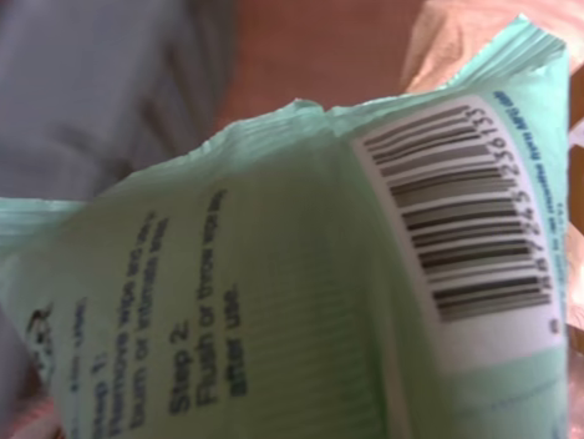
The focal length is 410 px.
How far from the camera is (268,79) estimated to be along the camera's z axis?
1.523 ft

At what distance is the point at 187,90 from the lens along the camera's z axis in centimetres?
36.6

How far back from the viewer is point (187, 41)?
1.098ft

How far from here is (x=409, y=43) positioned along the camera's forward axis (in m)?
0.48

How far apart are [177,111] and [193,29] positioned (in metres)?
0.07

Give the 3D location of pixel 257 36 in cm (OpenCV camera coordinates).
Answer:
(-3.9, -21.1, 47.4)

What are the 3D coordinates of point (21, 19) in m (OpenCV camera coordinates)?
(-0.238, -0.177, 0.383)

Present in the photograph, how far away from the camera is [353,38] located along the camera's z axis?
47.7 centimetres

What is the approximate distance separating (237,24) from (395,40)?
187 millimetres

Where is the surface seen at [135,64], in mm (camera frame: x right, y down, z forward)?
(-115, -115, 313)

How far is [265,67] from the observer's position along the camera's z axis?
46.7 centimetres

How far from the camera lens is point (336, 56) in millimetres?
472

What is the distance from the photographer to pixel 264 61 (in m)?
0.47

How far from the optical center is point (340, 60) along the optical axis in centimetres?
47.1
